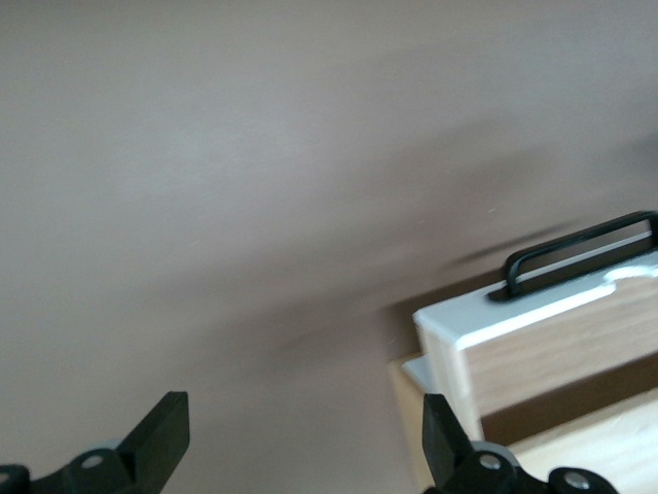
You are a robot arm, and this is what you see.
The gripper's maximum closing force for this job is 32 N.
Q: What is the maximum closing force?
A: The maximum closing force is 32 N.
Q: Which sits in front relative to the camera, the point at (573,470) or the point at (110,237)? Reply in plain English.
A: Comparing the point at (573,470) and the point at (110,237), the smaller distance from the camera belongs to the point at (573,470).
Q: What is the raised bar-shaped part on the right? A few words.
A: A drawer-style handle
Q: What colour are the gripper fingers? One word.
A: Black
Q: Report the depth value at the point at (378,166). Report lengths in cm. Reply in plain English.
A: The distance between the camera and the point at (378,166) comes out to 45.7 centimeters.
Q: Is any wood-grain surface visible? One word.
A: Yes
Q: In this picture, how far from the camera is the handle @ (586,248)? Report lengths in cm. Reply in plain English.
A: As far as I can tell, the handle @ (586,248) is 36.8 centimeters from the camera.
